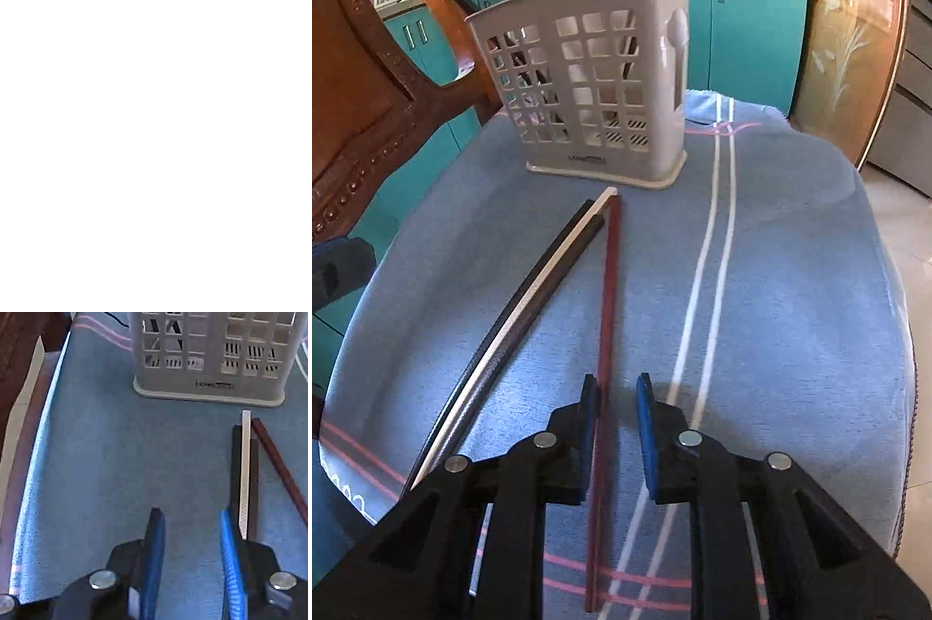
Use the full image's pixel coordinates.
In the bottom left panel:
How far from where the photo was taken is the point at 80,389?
0.256 meters

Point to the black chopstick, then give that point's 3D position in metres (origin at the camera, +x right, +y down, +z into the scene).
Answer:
(236, 477), at (0.057, 0.009, 0.225)

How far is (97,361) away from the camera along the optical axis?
0.278 m

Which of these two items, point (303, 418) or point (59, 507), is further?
point (303, 418)

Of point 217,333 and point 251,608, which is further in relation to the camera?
point 217,333

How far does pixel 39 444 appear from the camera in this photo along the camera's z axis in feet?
0.733

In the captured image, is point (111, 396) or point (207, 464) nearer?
point (207, 464)

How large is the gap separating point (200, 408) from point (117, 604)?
8.45 inches

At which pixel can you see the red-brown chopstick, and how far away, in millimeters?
(291, 488), 218 millimeters

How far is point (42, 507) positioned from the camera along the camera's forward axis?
0.198 m

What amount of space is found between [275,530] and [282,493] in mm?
30

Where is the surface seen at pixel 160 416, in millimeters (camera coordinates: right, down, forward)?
(5, -40, 265)

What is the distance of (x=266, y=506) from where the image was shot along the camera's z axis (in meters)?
0.214

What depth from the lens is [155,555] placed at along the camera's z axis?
3.88 inches

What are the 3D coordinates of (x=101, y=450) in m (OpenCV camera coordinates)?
(-0.038, -0.011, 0.239)

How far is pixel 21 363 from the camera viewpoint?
206 millimetres

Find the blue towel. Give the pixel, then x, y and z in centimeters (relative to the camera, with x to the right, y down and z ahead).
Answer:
(108, 467), at (-3.2, 0.1, 23.3)

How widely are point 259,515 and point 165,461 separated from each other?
7.7cm

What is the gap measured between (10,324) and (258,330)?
174 millimetres

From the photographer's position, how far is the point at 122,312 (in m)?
0.326
